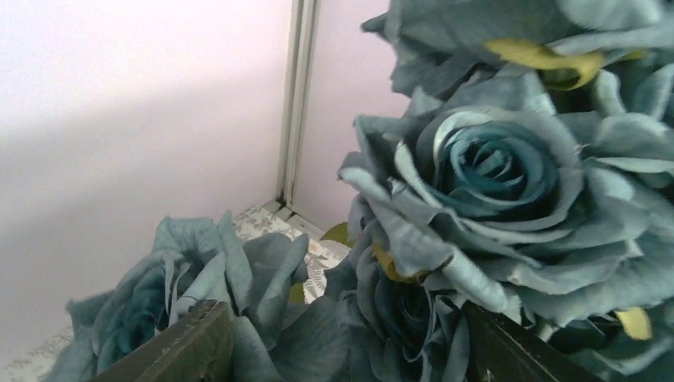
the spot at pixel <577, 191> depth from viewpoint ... 7.9 centimeters
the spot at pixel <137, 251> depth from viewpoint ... 50.6 centimeters
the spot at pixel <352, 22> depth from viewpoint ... 51.4 centimeters
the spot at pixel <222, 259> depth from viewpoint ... 9.7 centimeters
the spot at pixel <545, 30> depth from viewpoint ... 7.6 centimeters
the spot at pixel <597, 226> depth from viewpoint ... 7.8 centimeters
